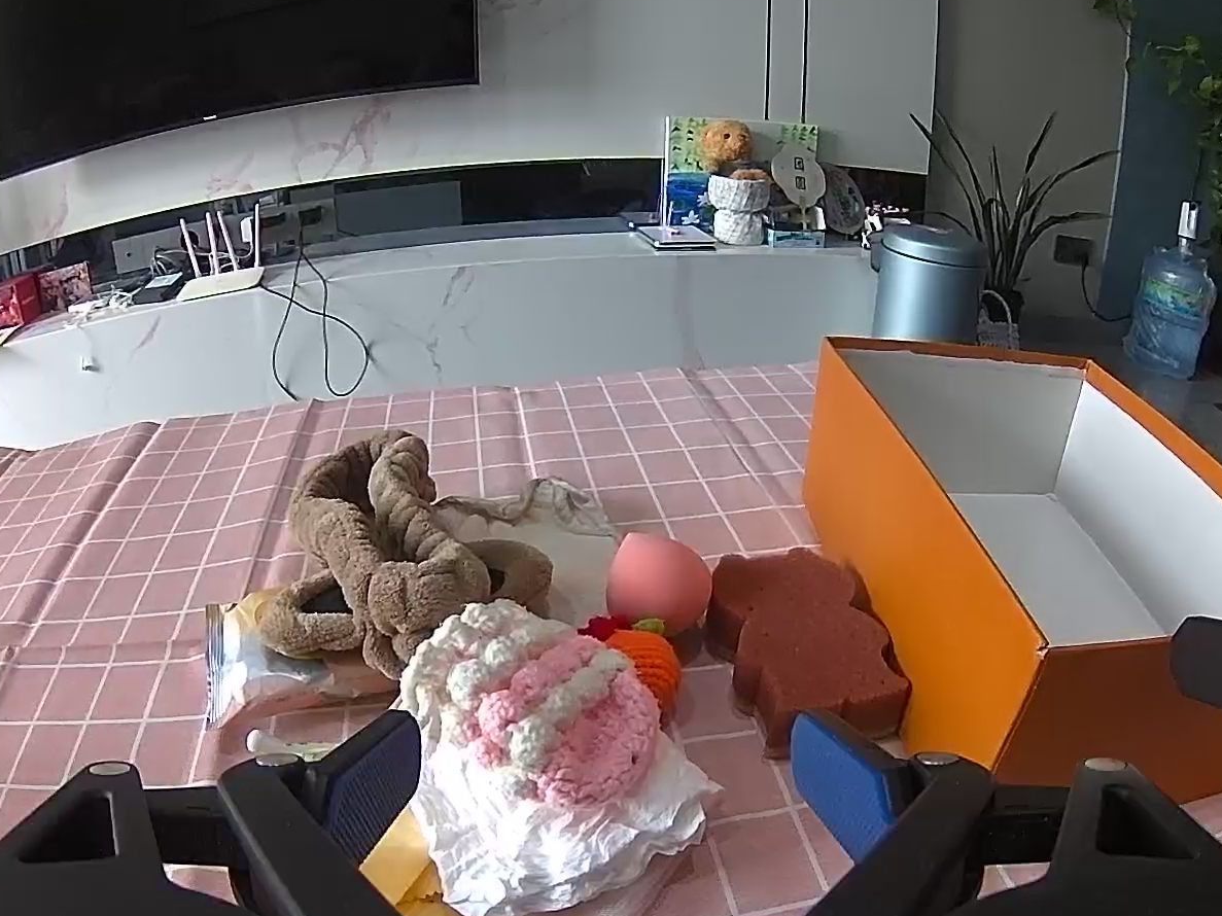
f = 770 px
1. Tell me the distance from the viewpoint to the white TV bench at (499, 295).
156.6 centimeters
2. What width must the gripper clear to close on the pink egg-shaped sponge at (659, 578)?
5.1 centimeters
3. Check which of the yellow packet and the brown bear-shaped sponge at (808, 640) is farther from the camera.
The brown bear-shaped sponge
4. Tell me which of the pink egg-shaped sponge at (659, 578) and the pink checked tablecloth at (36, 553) is more distant from the lens.
The pink checked tablecloth
